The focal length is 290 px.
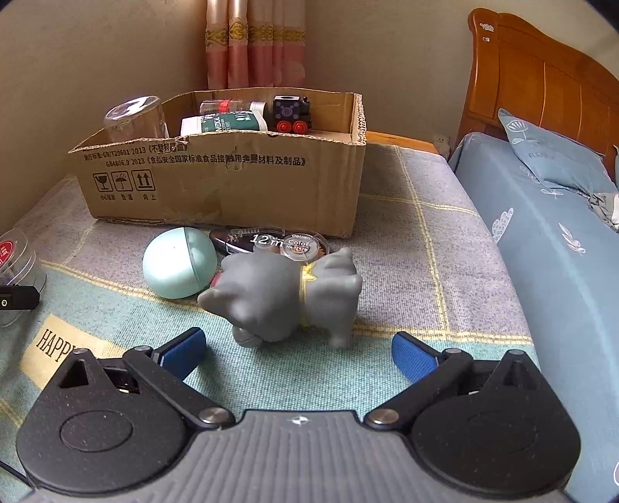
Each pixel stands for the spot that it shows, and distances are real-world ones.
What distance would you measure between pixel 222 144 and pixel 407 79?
1264 millimetres

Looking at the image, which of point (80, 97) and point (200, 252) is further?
point (80, 97)

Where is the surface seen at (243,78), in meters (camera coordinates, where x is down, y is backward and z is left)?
(-0.473, -0.607, 0.145)

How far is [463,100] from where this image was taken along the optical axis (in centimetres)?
101.2

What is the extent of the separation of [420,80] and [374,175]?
3.685 feet

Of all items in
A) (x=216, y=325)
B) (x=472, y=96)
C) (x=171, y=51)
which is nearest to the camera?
(x=216, y=325)

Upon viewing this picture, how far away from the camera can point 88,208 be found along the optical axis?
0.723 ft

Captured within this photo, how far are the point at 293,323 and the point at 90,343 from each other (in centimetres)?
13.1

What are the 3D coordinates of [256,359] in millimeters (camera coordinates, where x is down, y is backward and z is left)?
(49, -144, 23)

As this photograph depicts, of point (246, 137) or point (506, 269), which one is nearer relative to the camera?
point (246, 137)

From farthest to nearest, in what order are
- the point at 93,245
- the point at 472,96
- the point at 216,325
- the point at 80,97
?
the point at 472,96, the point at 80,97, the point at 93,245, the point at 216,325

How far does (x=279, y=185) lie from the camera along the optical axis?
184mm

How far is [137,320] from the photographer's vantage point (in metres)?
0.157

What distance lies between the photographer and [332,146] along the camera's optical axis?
0.528ft

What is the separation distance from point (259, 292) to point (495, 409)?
93 millimetres

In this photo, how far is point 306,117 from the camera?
343mm

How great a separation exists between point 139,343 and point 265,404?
8.2 cm

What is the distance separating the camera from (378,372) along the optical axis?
0.140 m

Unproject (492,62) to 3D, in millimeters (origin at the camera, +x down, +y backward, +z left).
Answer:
(-823, -744, -775)

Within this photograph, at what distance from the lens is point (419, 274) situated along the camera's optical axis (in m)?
0.193

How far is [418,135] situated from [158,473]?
1.464 meters

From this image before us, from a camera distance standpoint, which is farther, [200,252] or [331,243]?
[331,243]

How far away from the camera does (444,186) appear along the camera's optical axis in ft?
0.971
